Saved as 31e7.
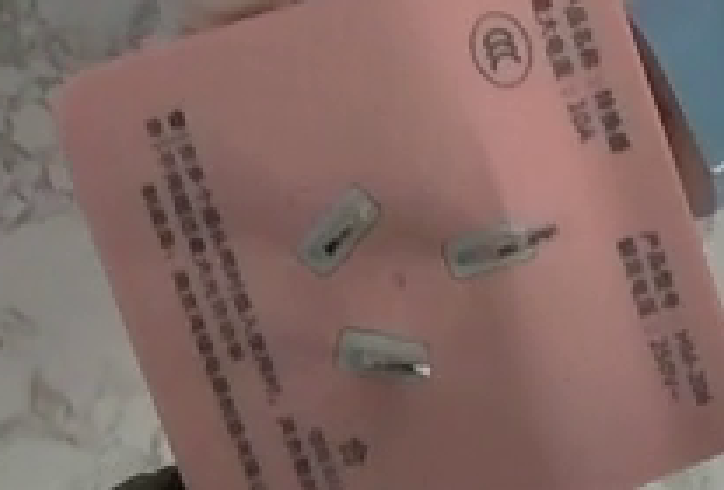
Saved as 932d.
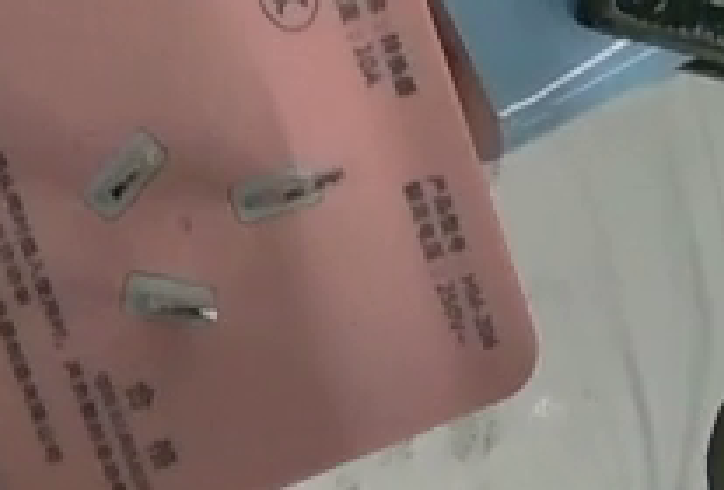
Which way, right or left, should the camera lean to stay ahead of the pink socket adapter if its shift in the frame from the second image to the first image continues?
Right.
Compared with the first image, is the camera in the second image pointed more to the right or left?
Right.
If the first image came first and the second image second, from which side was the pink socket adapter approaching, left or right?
Right.
